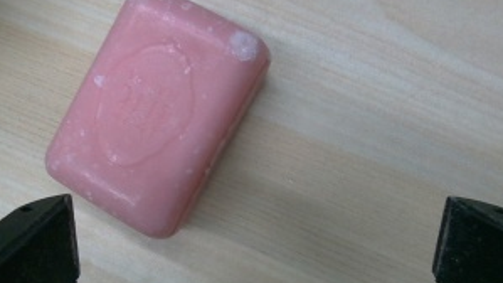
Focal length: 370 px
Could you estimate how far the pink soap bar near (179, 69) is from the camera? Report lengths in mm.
118 mm from the camera.
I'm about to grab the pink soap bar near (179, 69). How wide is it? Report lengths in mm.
Something like 51 mm.
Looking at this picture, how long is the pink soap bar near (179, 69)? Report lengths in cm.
Roughly 7.3 cm at its longest.
